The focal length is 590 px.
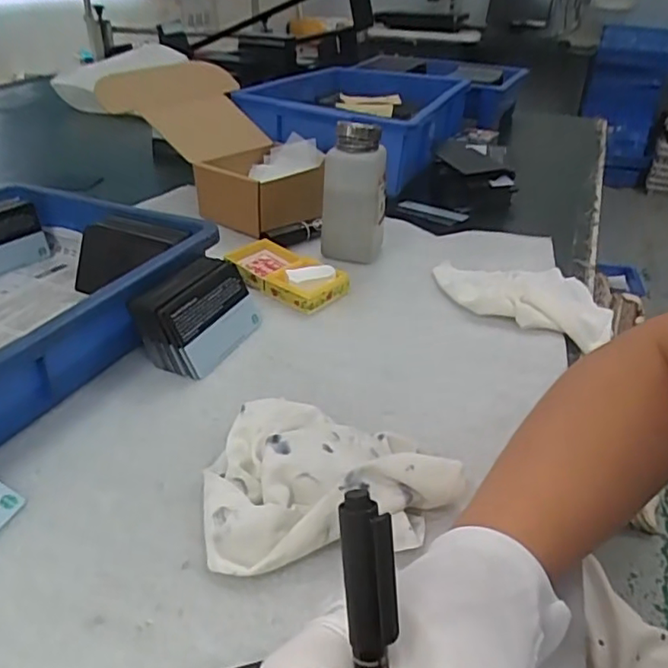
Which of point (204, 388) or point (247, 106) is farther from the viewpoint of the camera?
point (247, 106)

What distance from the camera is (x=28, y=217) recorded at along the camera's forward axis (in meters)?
0.514

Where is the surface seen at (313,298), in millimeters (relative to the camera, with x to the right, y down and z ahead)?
(-17, -29, 487)

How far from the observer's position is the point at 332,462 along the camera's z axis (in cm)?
31.2

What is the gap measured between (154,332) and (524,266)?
0.359 metres

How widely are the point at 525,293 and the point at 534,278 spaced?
7.0 cm

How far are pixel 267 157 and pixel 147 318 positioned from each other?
1.109 ft

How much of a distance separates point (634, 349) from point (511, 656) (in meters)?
0.198

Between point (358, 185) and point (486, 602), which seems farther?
point (358, 185)

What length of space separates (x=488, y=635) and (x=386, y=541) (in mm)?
60

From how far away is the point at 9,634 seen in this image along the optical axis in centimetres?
25.7

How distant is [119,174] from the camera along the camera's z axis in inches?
33.17

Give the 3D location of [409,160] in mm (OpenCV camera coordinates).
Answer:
(103, -238, 804)

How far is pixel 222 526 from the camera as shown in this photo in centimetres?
28.8

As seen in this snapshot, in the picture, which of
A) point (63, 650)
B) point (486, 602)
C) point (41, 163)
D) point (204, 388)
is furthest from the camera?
point (41, 163)

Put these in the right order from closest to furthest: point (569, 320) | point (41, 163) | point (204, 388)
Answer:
point (204, 388) < point (569, 320) < point (41, 163)

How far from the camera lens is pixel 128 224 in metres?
0.480

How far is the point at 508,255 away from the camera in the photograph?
0.594m

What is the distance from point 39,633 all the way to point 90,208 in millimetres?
358

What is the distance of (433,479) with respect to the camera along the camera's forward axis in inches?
12.41

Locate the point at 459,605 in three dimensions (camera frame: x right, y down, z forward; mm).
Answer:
(42, 91, 198)

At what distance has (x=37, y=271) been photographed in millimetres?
520
